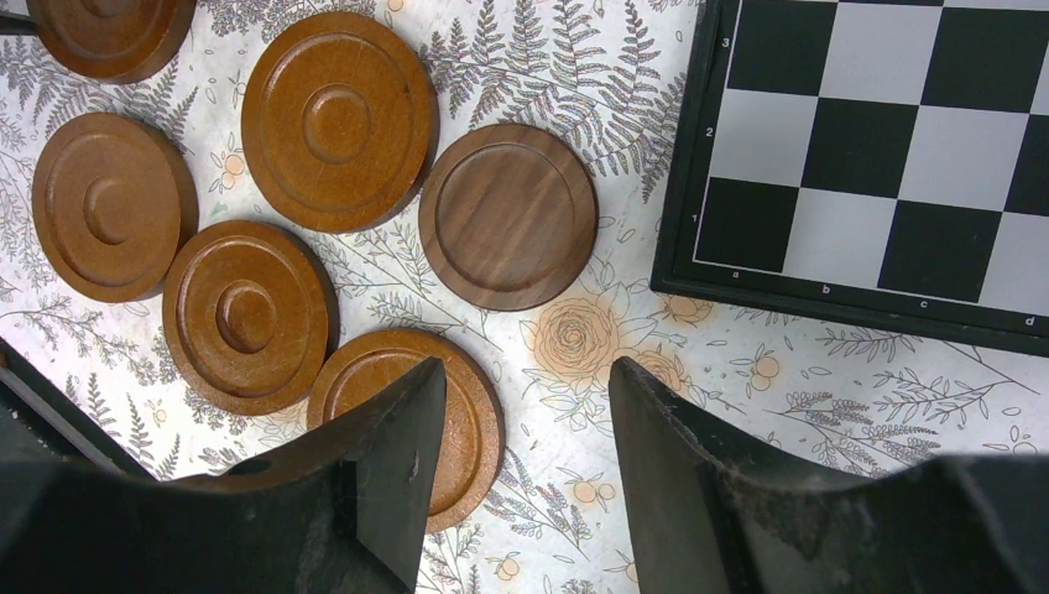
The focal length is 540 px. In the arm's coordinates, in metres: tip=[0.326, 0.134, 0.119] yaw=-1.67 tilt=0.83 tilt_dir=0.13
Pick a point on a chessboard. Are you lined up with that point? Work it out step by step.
Chessboard: pixel (866, 149)
Spot straight below the gripper: (586, 325)
Gap right in the picture ≈ 0.112 m
Gap up in the picture ≈ 0.073 m
Picture right, in the arm's axes = (cos(yaw), sin(yaw)) = (cos(-1.67), sin(-1.67)) = (-0.099, -0.995)
Picture up, in the arm's axes = (-sin(yaw), cos(yaw)) = (0.995, -0.099)
Move = gap right * picture right + gap up * picture up = 0.112 * (-0.099, -0.995) + 0.073 * (0.995, -0.099) = (0.062, -0.119) m
New position = tip + move = (0.326, 0.134) + (0.062, -0.119) = (0.388, 0.015) m
Length of the move = sqrt(0.062^2 + (-0.119)^2) = 0.134 m
Lined up (within 0.02 m)? 0.134 >= 0.02, so no
